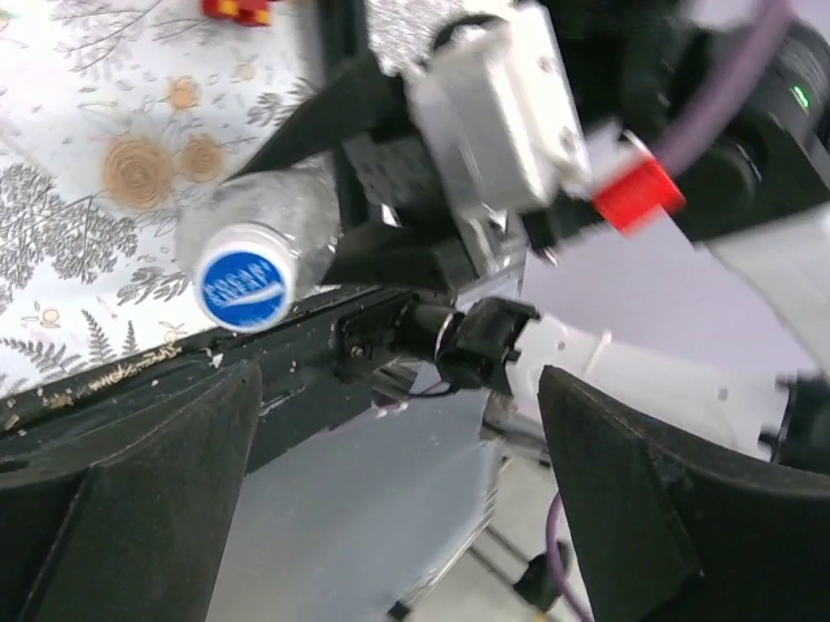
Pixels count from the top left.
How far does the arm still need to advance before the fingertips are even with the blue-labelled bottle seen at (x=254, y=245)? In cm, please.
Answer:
3.0 centimeters.
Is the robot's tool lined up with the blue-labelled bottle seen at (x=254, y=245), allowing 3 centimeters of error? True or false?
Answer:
False.
